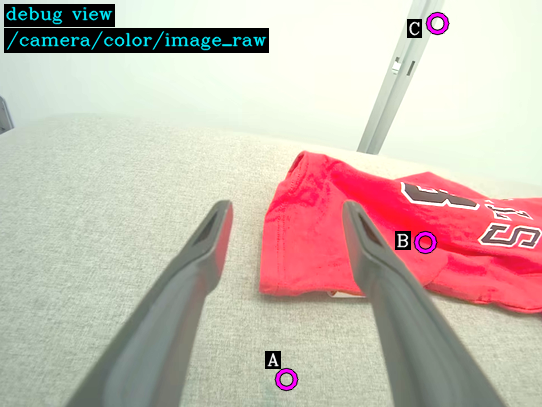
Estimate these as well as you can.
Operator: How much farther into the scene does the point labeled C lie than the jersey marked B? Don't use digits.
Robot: Thirty-four centimetres.
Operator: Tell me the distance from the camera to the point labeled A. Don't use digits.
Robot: Seventeen centimetres.
